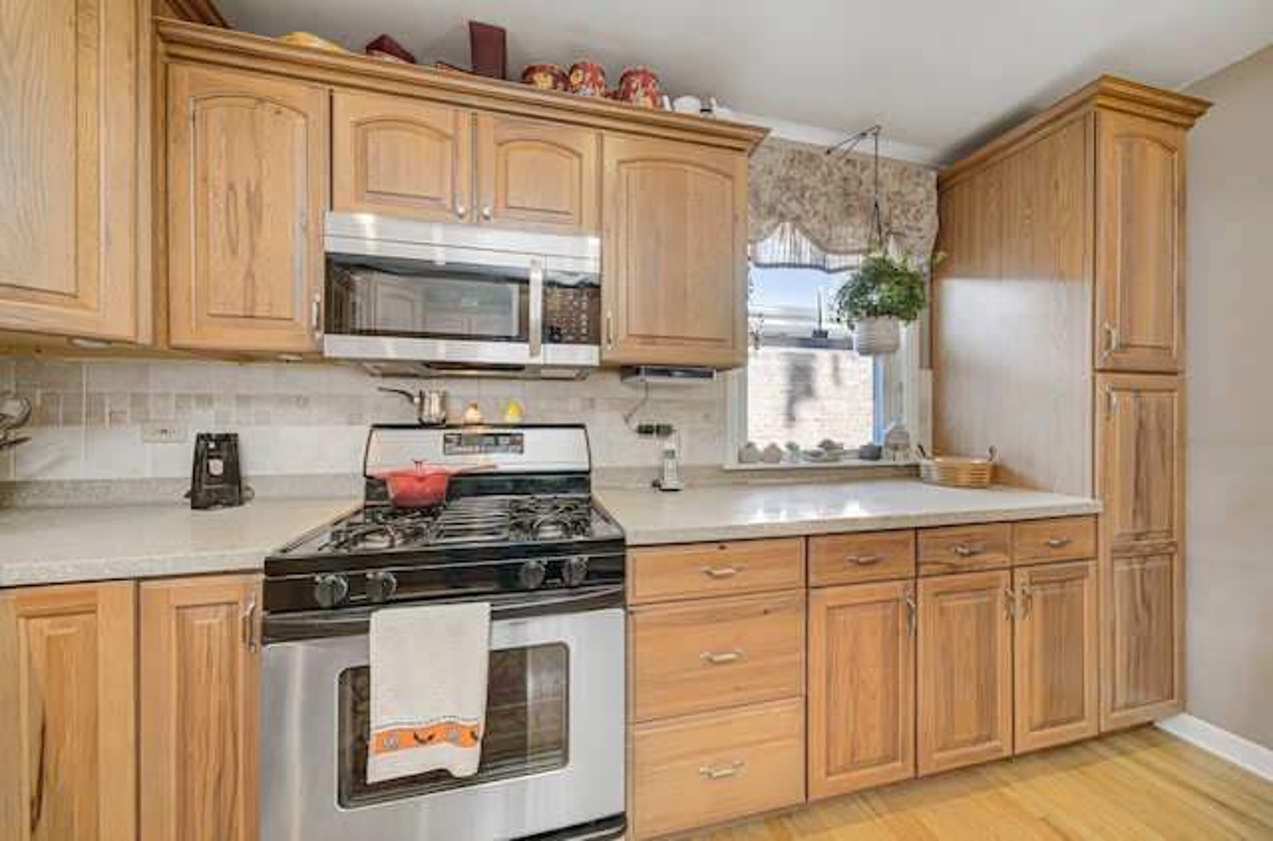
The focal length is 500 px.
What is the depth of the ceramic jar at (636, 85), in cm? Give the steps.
Opposite edges: (617, 93), (661, 93)
True span ≈ 15.8 cm
Span in pixels = 661 - 617 = 44 px
Distance = focal length * true span / span in pixels = 500 * 15.8 / 44 = 179.5 cm
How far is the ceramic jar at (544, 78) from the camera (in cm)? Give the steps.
Opposite edges: (520, 74), (568, 79)
True span ≈ 16.4 cm
Span in pixels = sqrt((568 - 520)^2 + (79 - 74)^2) = 48 px
Distance = focal length * true span / span in pixels = 500 * 16.4 / 48 = 170.8 cm
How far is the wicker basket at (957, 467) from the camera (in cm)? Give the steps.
Opposite edges: (919, 468), (994, 467)
True span ≈ 32.8 cm
Span in pixels = sqrt((994 - 919)^2 + (468 - 467)^2) = 75 px
Distance = focal length * true span / span in pixels = 500 * 32.8 / 75 = 218.7 cm
